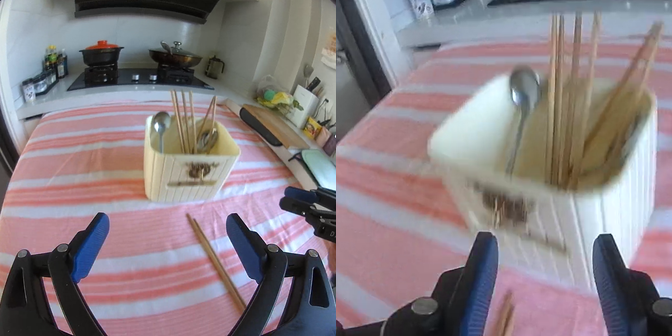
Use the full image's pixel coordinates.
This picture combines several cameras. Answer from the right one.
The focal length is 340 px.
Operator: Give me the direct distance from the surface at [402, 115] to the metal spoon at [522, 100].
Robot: 327 mm
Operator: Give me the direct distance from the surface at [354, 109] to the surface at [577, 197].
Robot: 1086 mm
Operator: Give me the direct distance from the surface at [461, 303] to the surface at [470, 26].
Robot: 741 mm
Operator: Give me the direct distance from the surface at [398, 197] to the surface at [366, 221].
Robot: 52 mm
